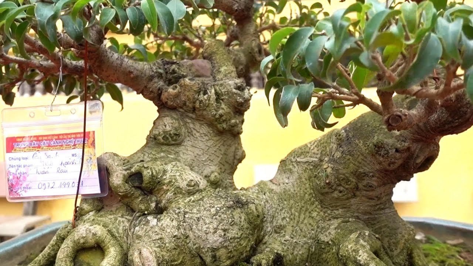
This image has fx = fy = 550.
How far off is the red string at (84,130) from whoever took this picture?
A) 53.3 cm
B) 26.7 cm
A
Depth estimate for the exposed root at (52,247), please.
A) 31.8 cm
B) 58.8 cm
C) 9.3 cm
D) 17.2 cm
B
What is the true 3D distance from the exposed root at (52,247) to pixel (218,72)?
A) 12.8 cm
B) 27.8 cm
B
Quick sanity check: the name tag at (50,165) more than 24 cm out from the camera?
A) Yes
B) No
A
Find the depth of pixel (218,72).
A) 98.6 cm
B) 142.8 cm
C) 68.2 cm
C
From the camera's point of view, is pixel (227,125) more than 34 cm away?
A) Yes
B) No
A
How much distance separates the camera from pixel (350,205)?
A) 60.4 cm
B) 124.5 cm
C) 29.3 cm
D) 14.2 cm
A
